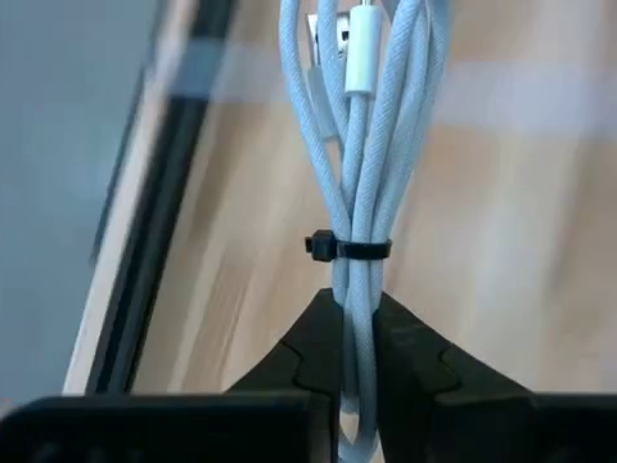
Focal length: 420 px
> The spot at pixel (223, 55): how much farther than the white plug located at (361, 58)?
0.175 metres
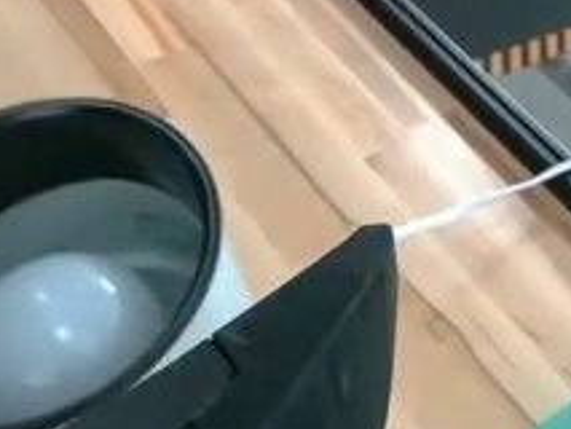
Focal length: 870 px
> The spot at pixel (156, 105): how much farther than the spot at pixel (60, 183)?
0.265 metres
